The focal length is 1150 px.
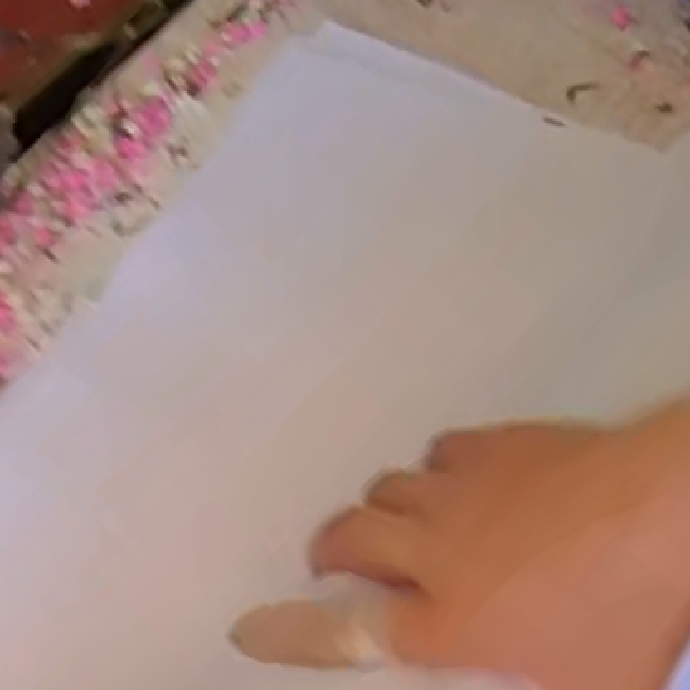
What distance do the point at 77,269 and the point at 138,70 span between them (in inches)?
5.57

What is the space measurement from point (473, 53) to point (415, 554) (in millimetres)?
386

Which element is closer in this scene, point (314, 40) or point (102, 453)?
point (102, 453)

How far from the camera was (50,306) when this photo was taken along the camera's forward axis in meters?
0.581

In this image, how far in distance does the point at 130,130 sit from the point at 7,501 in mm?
227

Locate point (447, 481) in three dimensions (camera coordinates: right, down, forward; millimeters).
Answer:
(37, 49, 414)

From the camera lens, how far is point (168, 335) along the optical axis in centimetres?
52.6

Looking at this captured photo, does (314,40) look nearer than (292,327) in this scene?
No

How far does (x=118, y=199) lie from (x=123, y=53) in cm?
11.0

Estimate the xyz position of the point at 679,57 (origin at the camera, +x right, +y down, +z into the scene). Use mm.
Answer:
(203, -175, 673)

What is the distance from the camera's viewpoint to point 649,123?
0.645 m

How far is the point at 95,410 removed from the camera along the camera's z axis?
1.697ft

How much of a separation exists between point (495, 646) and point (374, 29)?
1.426ft

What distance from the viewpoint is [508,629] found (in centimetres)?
36.5

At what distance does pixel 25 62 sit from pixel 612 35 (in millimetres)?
342

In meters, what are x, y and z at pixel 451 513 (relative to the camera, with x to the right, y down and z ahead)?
(0.038, 0.058, 0.402)

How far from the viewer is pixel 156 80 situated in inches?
25.92

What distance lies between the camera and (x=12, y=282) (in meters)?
0.587

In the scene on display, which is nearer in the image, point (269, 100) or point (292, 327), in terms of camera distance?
point (292, 327)

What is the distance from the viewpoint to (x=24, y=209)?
1.998ft

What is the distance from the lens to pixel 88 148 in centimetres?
63.3
